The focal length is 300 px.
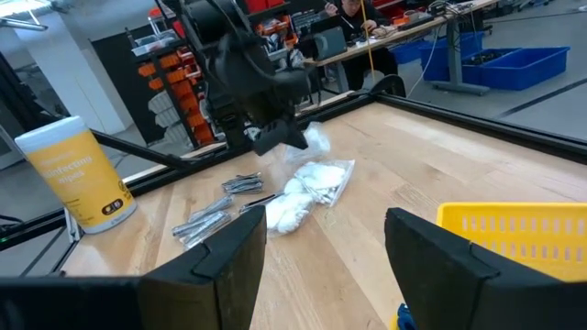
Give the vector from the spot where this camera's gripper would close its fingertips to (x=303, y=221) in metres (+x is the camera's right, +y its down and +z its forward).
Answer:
(0.000, 0.058, 0.301)

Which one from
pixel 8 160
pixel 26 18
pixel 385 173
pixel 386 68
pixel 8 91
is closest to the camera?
pixel 385 173

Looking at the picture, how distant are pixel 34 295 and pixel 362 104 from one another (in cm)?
77.7

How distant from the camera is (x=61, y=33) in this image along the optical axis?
172.46 inches

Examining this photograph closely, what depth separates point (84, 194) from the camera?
54.4cm

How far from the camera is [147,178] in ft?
2.375

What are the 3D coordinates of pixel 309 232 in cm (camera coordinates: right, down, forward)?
(1.9, 8.6, 38.6)

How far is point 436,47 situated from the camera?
3080 millimetres

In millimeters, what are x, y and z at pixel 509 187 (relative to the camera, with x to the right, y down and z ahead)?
(251, 25, 344)

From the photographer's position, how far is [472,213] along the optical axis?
10.22 inches

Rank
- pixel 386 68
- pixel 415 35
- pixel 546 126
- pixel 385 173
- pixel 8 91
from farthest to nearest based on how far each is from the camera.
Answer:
pixel 386 68
pixel 415 35
pixel 546 126
pixel 8 91
pixel 385 173

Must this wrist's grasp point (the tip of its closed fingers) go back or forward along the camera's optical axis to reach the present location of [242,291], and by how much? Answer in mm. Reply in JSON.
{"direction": "back", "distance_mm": 34}

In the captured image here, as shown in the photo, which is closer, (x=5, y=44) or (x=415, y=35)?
(x=415, y=35)

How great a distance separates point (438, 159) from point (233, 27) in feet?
1.144

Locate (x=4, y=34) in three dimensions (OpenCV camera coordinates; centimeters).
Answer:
(-417.7, -189.3, 423.0)

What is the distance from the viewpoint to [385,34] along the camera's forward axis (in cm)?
239.3

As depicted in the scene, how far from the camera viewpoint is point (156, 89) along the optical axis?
2544 millimetres

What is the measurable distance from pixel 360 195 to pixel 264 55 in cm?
23.0

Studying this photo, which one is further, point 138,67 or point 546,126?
point 138,67

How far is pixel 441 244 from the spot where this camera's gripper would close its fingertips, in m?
0.045

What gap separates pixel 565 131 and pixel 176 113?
2860 mm

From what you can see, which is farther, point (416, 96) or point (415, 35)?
point (416, 96)

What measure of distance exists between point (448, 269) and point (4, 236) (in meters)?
0.916

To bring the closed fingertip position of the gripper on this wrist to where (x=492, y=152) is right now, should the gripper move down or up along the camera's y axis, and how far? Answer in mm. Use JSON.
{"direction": "up", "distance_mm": 38}

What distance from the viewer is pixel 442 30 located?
3.110m

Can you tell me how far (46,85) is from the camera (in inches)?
176.79

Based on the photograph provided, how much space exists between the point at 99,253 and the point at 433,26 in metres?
2.677
